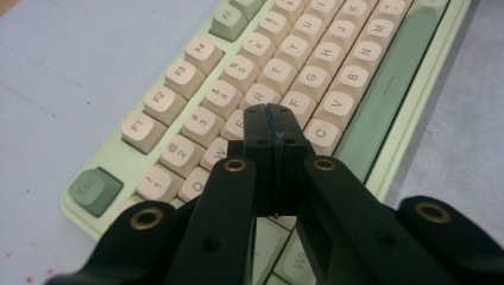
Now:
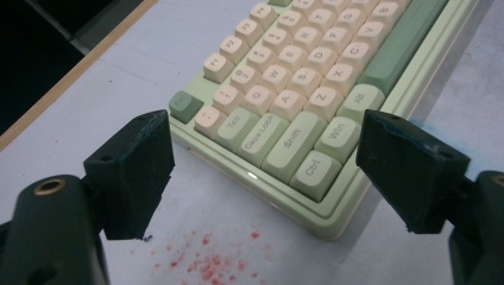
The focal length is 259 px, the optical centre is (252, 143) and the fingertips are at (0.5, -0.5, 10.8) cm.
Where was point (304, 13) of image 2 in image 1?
[258, 62]
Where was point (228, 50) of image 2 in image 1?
[156, 107]
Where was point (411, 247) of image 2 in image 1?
out of view
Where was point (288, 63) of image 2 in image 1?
[236, 137]
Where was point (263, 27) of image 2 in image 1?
[204, 73]
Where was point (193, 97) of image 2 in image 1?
[107, 178]
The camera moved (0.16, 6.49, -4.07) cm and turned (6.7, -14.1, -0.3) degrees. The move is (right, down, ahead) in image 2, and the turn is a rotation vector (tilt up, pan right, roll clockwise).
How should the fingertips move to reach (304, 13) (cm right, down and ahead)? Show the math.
Match in image 1: (258, 62)
Lens distortion: small
Corrected for the turn = (258, 62) rotated by (-6.7, 14.1, 0.3) degrees = (323, 92)
Shift in y = 92 − 13 = 79 px
Pixels from centre = 92 − 143 = -51 px
Depth = (focal length × move down − pixels from centre × move ahead) / shift = (259 × 6.49 − (-51) × (-4.07)) / 79 = (1680.91 − 207.57) / 79 = 1473.34 / 79 = 18.6 cm
Right of the camera = (x − centre x) × depth / focal length = (304 − 252) × 18.6 / 259 = 3.7 cm
Down from the camera = (y − centre y) × depth / focal length = (13 − 143) × 18.6 / 259 = -9.3 cm
Offset = (right, down, depth) − fingertips = (3.7, -9.3, 18.6) − (0.5, -0.5, 10.8) = (3.2, -8.8, 7.8) cm
Is that point where the fingertips would close? no
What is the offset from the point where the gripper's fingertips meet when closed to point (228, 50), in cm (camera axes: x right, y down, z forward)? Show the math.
Match in image 1: (156, 107)
Lens distortion: small
Corrected for the turn = (156, 107) rotated by (-6.7, 14.1, 0.3) degrees = (224, 139)
Shift in y = 139 − 50 = 89 px
Pixels from centre = 139 − 143 = -4 px
Depth = (focal length × move down − pixels from centre × move ahead) / shift = (259 × 6.49 − (-4) × (-4.07)) / 89 = (1680.91 − 16.28) / 89 = 1664.63 / 89 = 18.7 cm
Right of the camera = (x − centre x) × depth / focal length = (228 − 252) × 18.7 / 259 = -1.7 cm
Down from the camera = (y − centre y) × depth / focal length = (50 − 143) × 18.7 / 259 = -6.7 cm
Offset = (right, down, depth) − fingertips = (-1.7, -6.7, 18.7) − (0.5, -0.5, 10.8) = (-2.2, -6.2, 7.9) cm
Is that point where the fingertips would close? no
